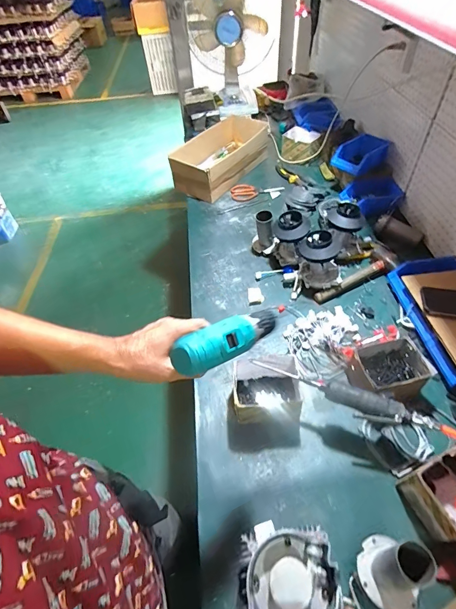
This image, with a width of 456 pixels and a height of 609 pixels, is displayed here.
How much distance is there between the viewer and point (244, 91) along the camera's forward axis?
198.5 cm

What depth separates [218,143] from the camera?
144.5 centimetres

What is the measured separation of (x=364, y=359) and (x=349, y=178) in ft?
2.560

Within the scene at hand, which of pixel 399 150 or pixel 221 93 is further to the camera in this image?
pixel 221 93

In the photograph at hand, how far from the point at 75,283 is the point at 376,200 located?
6.090ft

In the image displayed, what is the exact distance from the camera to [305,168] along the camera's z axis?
1455 millimetres

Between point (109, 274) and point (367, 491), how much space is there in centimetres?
193.2

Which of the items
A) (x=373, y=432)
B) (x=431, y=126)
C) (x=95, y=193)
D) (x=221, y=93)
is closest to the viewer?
(x=373, y=432)

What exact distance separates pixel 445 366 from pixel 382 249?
0.376 m

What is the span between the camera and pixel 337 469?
0.698m

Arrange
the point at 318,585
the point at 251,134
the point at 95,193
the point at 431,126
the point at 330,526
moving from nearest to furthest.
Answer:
1. the point at 318,585
2. the point at 330,526
3. the point at 431,126
4. the point at 251,134
5. the point at 95,193

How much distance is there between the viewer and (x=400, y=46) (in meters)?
0.981

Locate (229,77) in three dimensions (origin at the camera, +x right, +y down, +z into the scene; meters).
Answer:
(0.010, -1.201, 1.769)

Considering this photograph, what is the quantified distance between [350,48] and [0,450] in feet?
7.827

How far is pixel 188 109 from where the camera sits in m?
1.719

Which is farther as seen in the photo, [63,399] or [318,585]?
[63,399]

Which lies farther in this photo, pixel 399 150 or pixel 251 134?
pixel 251 134

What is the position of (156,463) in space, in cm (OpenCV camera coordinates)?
(-30.2, 66.9, 149.9)

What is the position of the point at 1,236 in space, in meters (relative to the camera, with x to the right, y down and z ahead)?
(-1.501, -0.451, 2.286)

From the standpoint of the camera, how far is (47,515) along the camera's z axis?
24.1cm

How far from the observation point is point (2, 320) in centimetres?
37.9

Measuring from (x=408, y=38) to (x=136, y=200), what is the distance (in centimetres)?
207.1

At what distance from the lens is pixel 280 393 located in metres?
0.795
